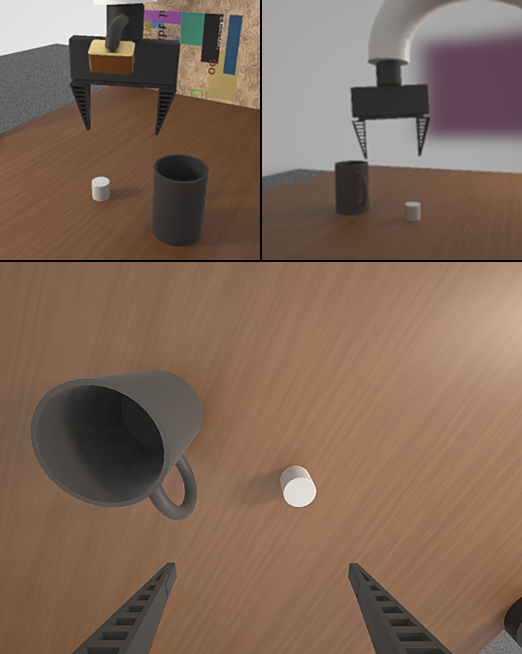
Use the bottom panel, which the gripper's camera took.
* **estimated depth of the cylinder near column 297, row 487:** 23.3 cm
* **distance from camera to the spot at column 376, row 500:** 27.2 cm
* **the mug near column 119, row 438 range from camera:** 21.8 cm
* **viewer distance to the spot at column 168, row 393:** 17.2 cm
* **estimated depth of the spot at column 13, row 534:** 27.3 cm
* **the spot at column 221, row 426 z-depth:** 24.2 cm
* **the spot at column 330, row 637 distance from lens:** 33.6 cm
